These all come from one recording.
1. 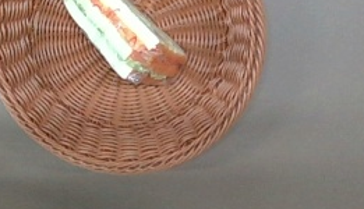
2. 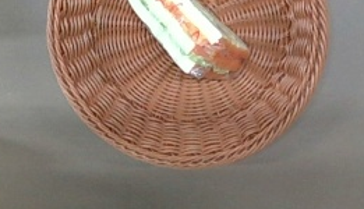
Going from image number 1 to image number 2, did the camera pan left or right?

Left.

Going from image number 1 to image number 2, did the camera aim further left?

Yes.

